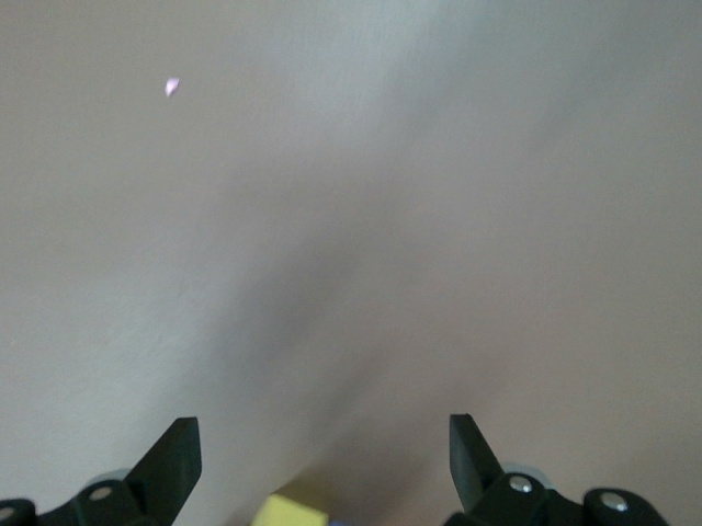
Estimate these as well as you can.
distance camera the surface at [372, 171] 12.6 inches
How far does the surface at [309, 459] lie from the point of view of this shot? 15.7 inches
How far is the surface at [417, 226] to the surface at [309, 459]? 9.5 inches
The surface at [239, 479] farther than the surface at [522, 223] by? 2.7 inches
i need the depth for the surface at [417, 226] 13.1 inches
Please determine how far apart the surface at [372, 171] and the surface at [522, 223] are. 5.0 inches
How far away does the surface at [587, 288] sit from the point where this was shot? 13.9 inches
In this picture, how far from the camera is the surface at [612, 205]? 13.1 inches
